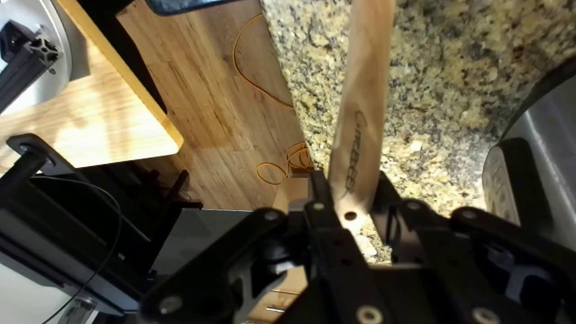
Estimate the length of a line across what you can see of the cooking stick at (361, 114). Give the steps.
True span ≈ 1.9 cm
Endpoints: (339, 111), (384, 117)
Span in the image = √((384 − 339)² + (117 − 111)²) = 45 px
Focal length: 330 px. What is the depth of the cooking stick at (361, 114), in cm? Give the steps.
Distance = focal length × true span ÷ span in the image = 330 × 1.9 ÷ 45 = 13.9 cm
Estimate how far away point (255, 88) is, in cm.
150.6
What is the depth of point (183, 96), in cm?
166.5
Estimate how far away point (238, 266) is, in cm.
9.6
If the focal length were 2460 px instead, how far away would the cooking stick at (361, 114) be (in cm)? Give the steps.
Distance = focal length × true span ÷ span in the image = 2460 × 1.9 ÷ 45 = 103.9 cm
